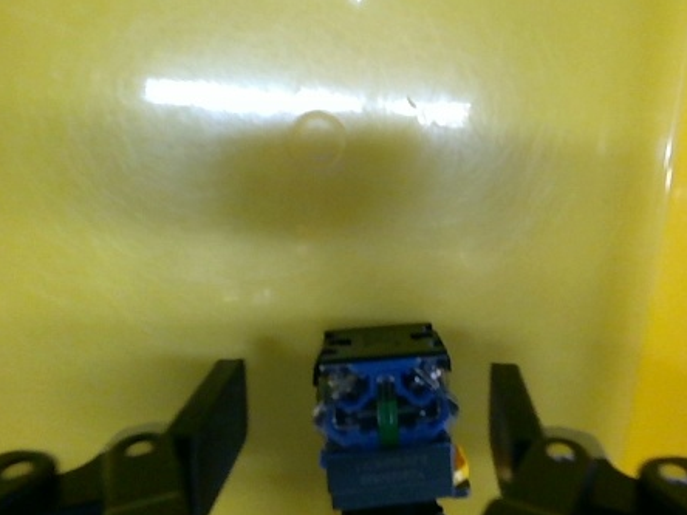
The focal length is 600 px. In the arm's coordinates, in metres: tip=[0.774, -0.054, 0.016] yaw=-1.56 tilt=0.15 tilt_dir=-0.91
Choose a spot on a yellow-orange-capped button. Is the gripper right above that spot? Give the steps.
Yellow-orange-capped button: at (379, 421)
Where the gripper would land: (371, 391)
Error right in the image ≈ 0.001 m
Error up in the image ≈ -0.004 m
Image right, in the arm's axes = (cos(yaw), sin(yaw)) = (cos(-1.56), sin(-1.56)) = (0.011, -1.000)
Image up, in the arm's axes = (-sin(yaw), cos(yaw)) = (1.000, 0.011)
Move = error right * image right + error up * image up = 0.001 * (0.011, -1.000) + (-0.004) * (1.000, 0.011) = (-0.004, -0.001) m
New position = tip + move = (0.774, -0.054) + (-0.004, -0.001) = (0.770, -0.055) m
Distance to move = sqrt((-0.004)^2 + (-0.001)^2) = 0.004 m
Lined up (within 0.02 m)? 0.004 < 0.02, so yes
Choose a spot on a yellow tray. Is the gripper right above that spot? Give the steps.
Yellow tray: at (376, 33)
Where the gripper would land: (371, 391)
Error right in the image ≈ 0.004 m
Error up in the image ≈ 0.100 m
Image right, in the arm's axes = (cos(yaw), sin(yaw)) = (cos(-1.56), sin(-1.56)) = (0.011, -1.000)
Image up, in the arm's axes = (-sin(yaw), cos(yaw)) = (1.000, 0.011)
Move = error right * image right + error up * image up = 0.004 * (0.011, -1.000) + 0.100 * (1.000, 0.011) = (0.100, -0.003) m
New position = tip + move = (0.774, -0.054) + (0.100, -0.003) = (0.874, -0.057) m
Distance to move = sqrt(0.100^2 + (-0.003)^2) = 0.100 m
Lined up (within 0.02 m)? 0.100 >= 0.02, so no
